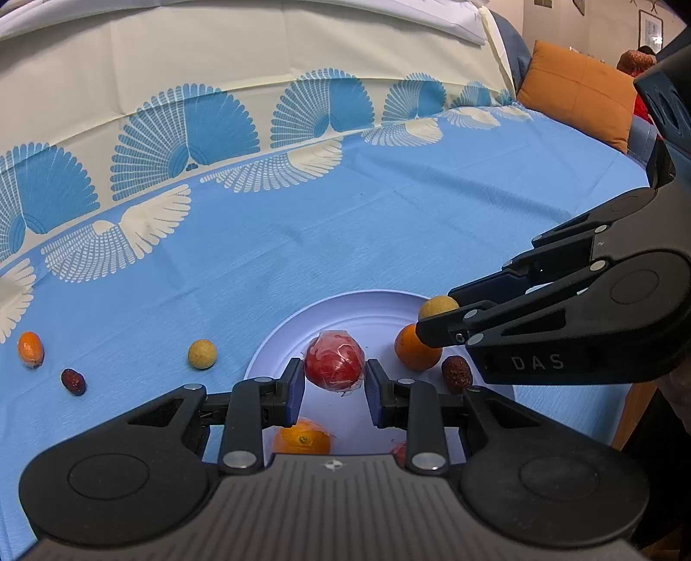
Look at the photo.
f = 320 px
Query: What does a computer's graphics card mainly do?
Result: It handles the work of producing images for the screen.
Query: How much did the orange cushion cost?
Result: I can't tell what the cushion cost from a photo.
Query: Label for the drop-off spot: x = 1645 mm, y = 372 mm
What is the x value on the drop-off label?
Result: 1645 mm
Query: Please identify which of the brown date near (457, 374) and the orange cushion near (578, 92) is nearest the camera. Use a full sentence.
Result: For the brown date near (457, 374) versus the orange cushion near (578, 92), closer to the camera is the brown date.
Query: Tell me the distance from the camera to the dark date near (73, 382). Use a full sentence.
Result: Along the camera's viewing axis, the dark date near (73, 382) is 0.223m out.
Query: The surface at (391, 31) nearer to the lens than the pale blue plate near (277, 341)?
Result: no
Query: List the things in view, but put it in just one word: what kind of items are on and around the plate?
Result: Fruit
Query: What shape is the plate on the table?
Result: Round
